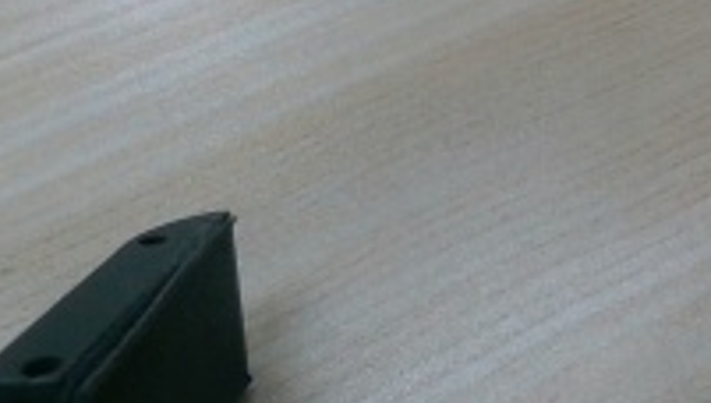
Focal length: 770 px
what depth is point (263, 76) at about 0.137 m
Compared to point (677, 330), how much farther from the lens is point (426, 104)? about 0.024 m
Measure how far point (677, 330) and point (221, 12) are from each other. about 0.097 m
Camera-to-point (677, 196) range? about 0.115 m
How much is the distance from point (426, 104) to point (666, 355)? about 0.056 m
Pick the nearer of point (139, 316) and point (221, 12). point (139, 316)
